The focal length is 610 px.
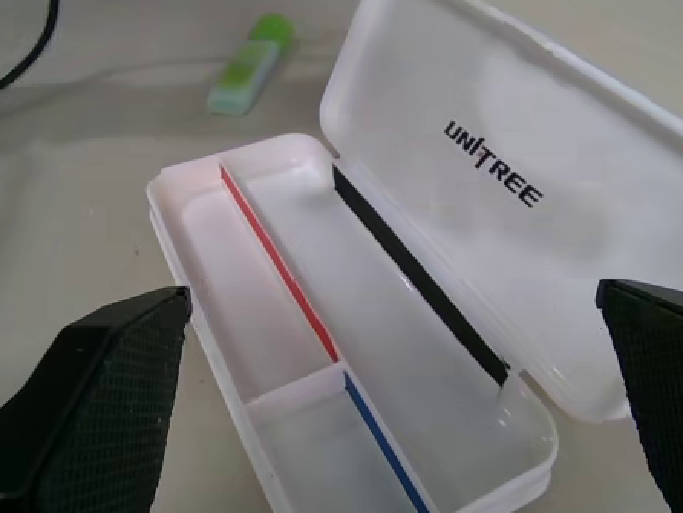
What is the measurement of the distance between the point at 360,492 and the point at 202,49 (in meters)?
0.317

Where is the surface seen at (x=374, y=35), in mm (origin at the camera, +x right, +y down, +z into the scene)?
(15, -100, 273)

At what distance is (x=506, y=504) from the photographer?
6.97 inches

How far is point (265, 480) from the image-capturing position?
0.184 meters

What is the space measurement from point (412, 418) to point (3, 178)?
0.245m

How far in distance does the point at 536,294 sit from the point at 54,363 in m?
0.168

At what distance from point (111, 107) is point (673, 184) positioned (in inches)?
11.94

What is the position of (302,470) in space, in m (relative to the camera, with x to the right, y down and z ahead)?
(-0.012, 0.069, 0.195)

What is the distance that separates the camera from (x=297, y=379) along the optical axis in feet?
0.706

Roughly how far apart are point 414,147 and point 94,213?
15.6cm

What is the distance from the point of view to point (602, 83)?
0.183 m

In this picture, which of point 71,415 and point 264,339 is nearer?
point 71,415

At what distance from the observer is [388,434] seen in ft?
0.622

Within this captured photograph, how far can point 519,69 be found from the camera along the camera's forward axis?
211 mm

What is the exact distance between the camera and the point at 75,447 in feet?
0.206

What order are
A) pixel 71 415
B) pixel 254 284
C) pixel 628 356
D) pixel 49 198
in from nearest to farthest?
pixel 71 415, pixel 628 356, pixel 254 284, pixel 49 198

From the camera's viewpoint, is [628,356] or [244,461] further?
[244,461]

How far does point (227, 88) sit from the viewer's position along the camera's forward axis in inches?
14.49

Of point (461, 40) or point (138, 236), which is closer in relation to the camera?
point (461, 40)

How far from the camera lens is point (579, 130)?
0.631ft

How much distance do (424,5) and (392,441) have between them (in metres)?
0.172

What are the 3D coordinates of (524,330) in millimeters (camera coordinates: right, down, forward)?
(64, 25, 209)

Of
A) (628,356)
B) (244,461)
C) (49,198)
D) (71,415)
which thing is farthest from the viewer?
(49,198)
